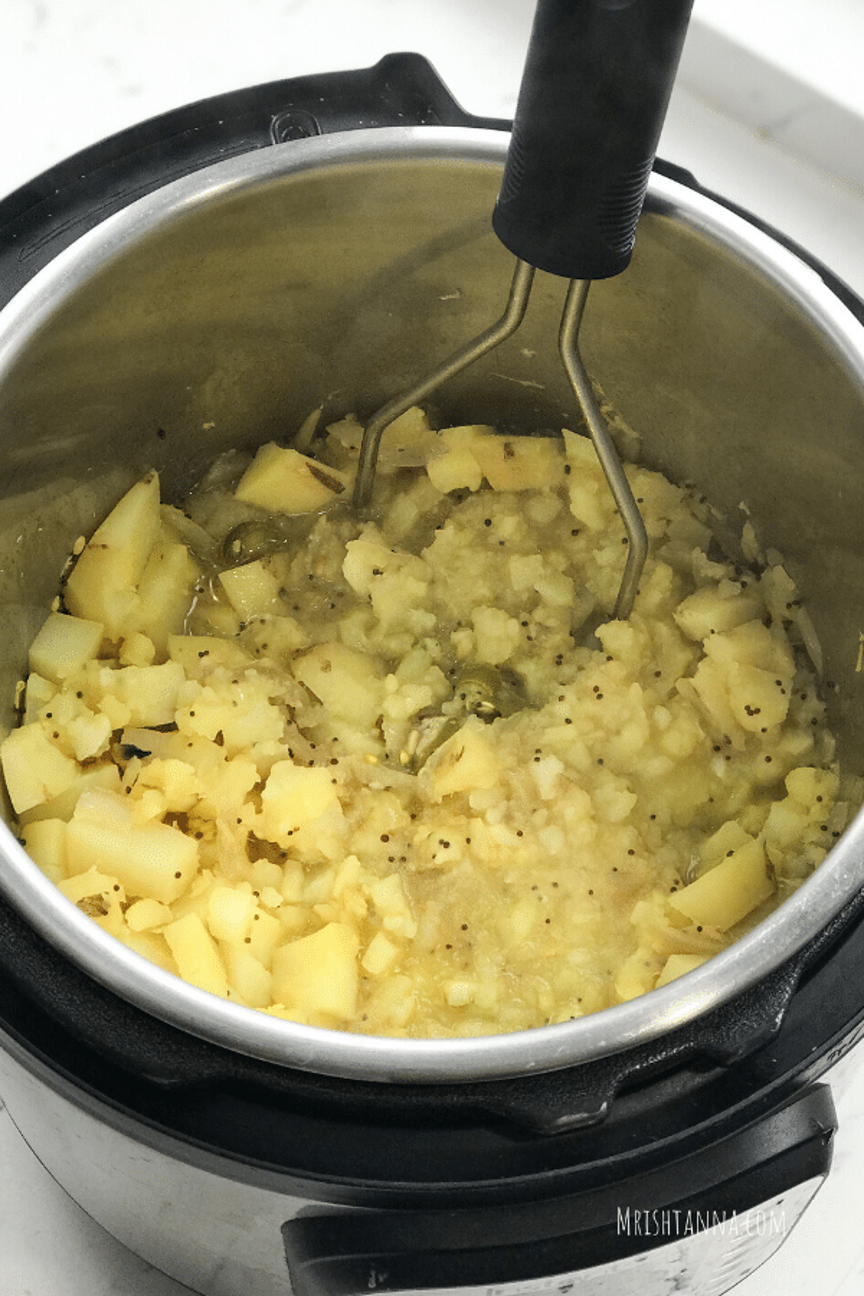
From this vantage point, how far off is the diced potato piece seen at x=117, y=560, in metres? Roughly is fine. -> approx. 0.51 metres
